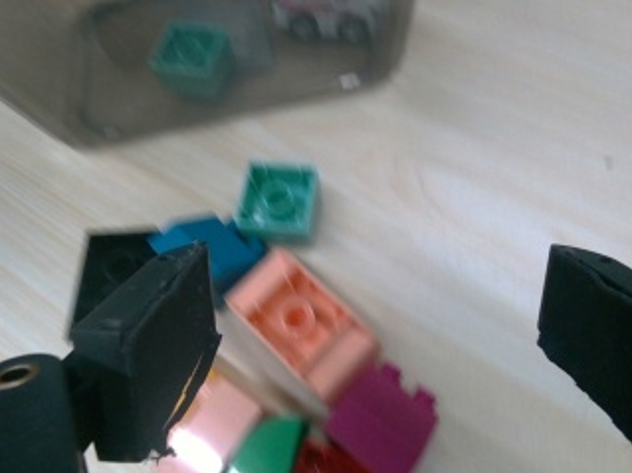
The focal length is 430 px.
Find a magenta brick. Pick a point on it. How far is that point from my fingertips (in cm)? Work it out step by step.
Where the fingertips would meet: at (372, 262), depth: about 11.2 cm
Magenta brick: at (381, 420), depth: about 14.2 cm
Ahead = object depth - fingertip depth = 14.2 - 11.2 = 3.0 cm
Right of the fingertips: about 0.6 cm
Down from the fingertips: about 5.4 cm
Straight-line distance = sqrt(ahead^2 + right^2 + down^2) = sqrt(3.0^2 + 0.6^2 + 5.4^2) = 6.2 cm
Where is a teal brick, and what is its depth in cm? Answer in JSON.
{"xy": [278, 200], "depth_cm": 19.6}
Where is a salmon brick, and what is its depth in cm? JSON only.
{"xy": [302, 327], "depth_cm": 16.8}
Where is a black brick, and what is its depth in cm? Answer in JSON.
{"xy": [107, 262], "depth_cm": 18.3}
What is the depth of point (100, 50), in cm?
19.5
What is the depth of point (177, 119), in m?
0.225
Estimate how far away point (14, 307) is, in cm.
20.0
